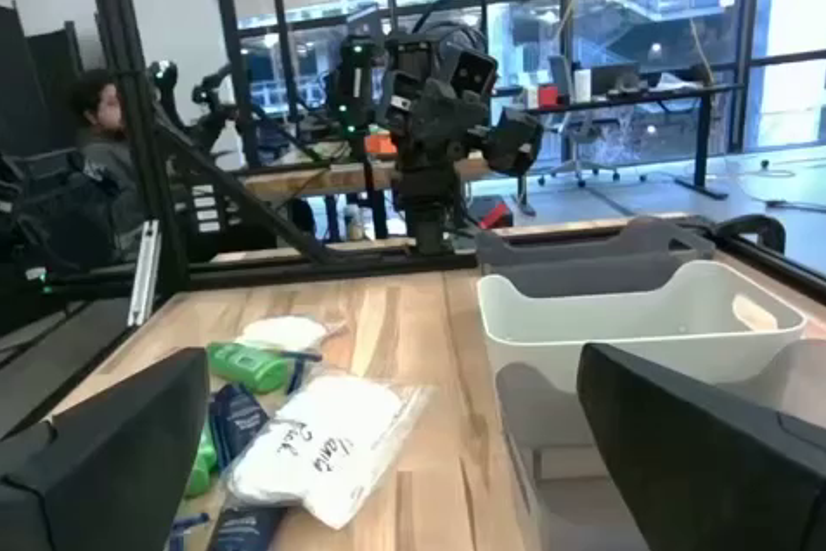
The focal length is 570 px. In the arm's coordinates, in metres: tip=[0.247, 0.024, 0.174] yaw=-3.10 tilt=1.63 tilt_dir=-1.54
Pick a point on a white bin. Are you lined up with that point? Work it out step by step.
White bin: pixel (693, 309)
Where the gripper would land, going straight down: below the picture
Error right in the picture ~ 0.250 m
Error up in the picture ~ 0.335 m
Picture right, in the arm's axes = (cos(yaw), sin(yaw)) = (cos(-3.10), sin(-3.10)) = (-0.999, -0.042)
Picture up, in the arm's axes = (-sin(yaw), cos(yaw)) = (0.042, -0.999)
Move = error right * picture right + error up * picture up = 0.250 * (-0.999, -0.042) + 0.335 * (0.042, -0.999) = (-0.236, -0.345) m
New position = tip + move = (0.247, 0.024) + (-0.236, -0.345) = (0.011, -0.321) m
Length of the move = sqrt((-0.236)**2 + (-0.345)**2) = 0.418 m
Lined up (within 0.02 m)? 0.418 >= 0.02, so no
